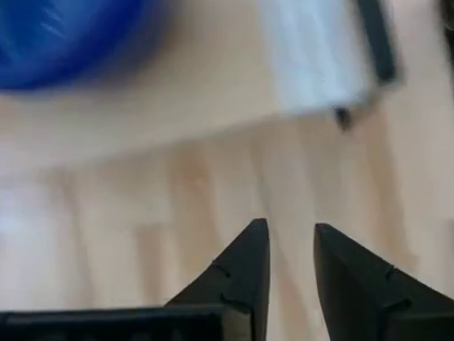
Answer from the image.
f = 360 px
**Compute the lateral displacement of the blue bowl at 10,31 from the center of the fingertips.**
Should be 5.4 inches left.

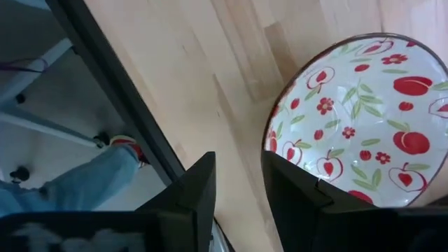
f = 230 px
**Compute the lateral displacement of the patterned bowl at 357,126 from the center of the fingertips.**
Should be 3.7 inches right.

